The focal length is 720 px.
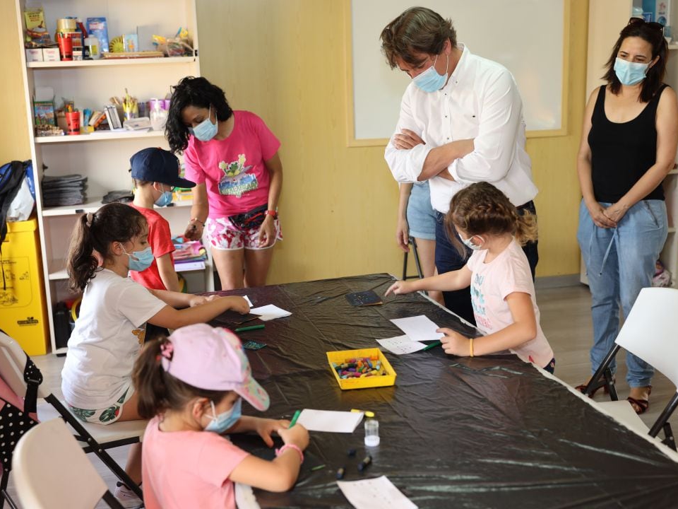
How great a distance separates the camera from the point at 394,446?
1559 millimetres

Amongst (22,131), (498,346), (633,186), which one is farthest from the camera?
(22,131)

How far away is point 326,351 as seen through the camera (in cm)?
214

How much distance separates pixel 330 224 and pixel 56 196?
68.0 inches

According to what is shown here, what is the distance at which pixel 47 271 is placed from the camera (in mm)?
4065

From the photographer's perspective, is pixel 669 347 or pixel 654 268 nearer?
pixel 669 347

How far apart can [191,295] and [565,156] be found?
3211mm

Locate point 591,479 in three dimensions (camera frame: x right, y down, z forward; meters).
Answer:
(0.49, 0.44, 1.38)

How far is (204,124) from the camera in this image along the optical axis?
3.22 meters

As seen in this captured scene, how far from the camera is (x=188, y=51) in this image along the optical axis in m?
4.04

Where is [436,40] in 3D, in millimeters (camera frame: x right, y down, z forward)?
(337, -742, 2482)

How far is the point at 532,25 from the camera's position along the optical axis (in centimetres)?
477

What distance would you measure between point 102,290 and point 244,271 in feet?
5.20

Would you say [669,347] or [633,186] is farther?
[633,186]

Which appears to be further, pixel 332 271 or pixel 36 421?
pixel 332 271

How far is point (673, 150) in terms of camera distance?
2.91 meters

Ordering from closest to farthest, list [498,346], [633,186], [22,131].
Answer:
[498,346] < [633,186] < [22,131]

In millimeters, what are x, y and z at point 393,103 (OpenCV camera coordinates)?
(360, -990, 4697)

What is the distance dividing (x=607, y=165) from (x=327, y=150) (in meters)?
2.07

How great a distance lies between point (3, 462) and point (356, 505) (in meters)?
1.26

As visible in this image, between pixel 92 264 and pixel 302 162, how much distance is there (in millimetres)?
2582

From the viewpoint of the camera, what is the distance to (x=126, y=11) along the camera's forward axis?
4195 millimetres

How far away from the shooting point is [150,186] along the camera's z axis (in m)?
2.98
